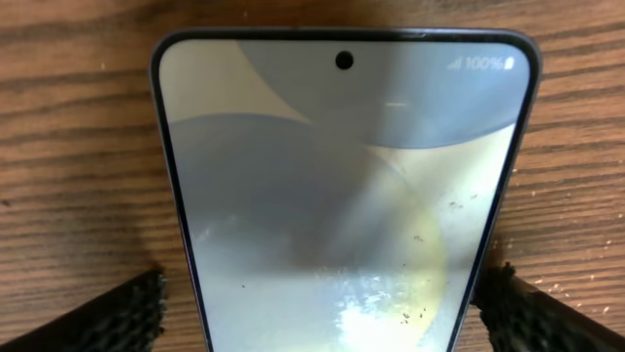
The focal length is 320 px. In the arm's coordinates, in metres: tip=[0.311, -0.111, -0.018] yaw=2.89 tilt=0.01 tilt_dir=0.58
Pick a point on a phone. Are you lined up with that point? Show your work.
Phone: at (342, 131)
Where the gripper would land: (310, 288)
Offset right in the image ≈ 0.006 m
Offset up in the image ≈ 0.051 m
Image right, in the arm's axes = (cos(yaw), sin(yaw)) = (cos(2.89), sin(2.89)) = (-0.969, 0.249)
Image up, in the arm's axes = (-sin(yaw), cos(yaw)) = (-0.249, -0.969)
Move = offset right × image right + offset up × image up = 0.006 × (-0.969, 0.249) + 0.051 × (-0.249, -0.969) = (-0.019, -0.048) m
Target = tip + move = (0.311, -0.111) + (-0.019, -0.048) = (0.292, -0.159) m
Length of the move = √((-0.019)² + (-0.048)²) = 0.052 m
Lined up (within 0.02 m)? 0.052 ≥ 0.02, so no
